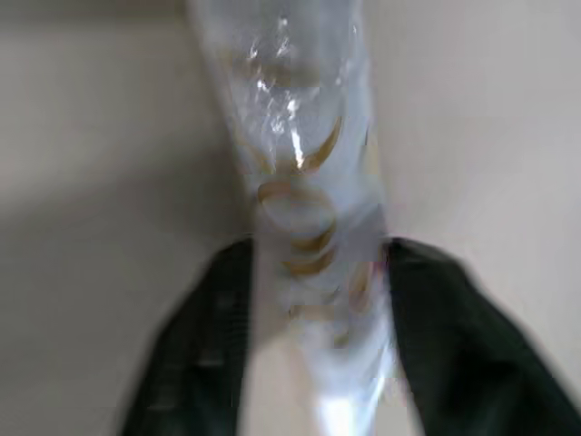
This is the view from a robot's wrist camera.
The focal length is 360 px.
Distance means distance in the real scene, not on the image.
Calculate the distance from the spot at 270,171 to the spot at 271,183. Around 0.3 centimetres.
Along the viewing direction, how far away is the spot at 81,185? Around 8.1 centimetres.
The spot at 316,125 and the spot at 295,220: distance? Around 2.2 centimetres.
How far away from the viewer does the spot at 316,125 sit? Around 7.8 centimetres.
